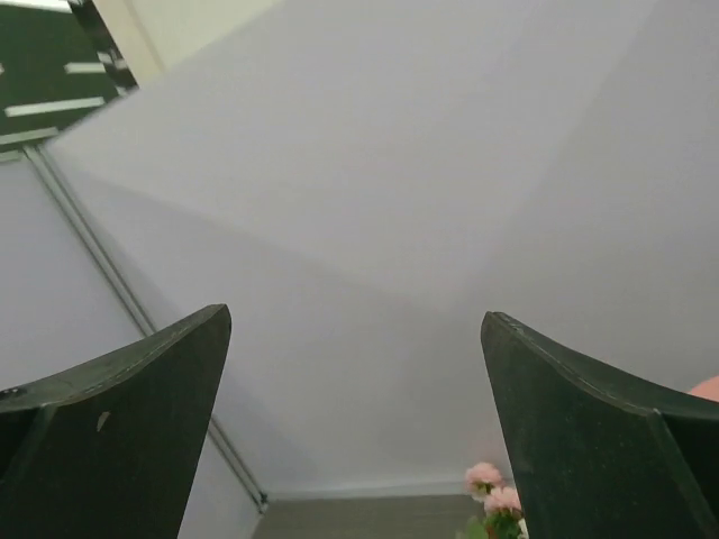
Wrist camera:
The point at x=164, y=164 appears at a camera distance of 76 cm.
Measured from the camera, the point at x=407, y=99 is 61 cm away.
The image puts the point at x=296, y=336 at a depth of 86 cm.
